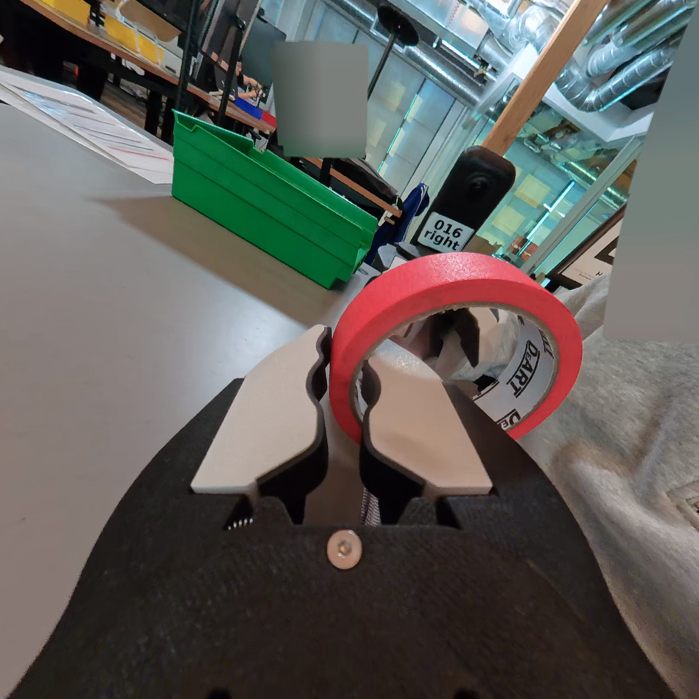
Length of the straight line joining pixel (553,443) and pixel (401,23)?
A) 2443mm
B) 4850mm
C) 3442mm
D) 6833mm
C
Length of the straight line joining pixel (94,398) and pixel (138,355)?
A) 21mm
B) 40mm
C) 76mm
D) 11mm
B
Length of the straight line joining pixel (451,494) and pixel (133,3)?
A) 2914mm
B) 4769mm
A
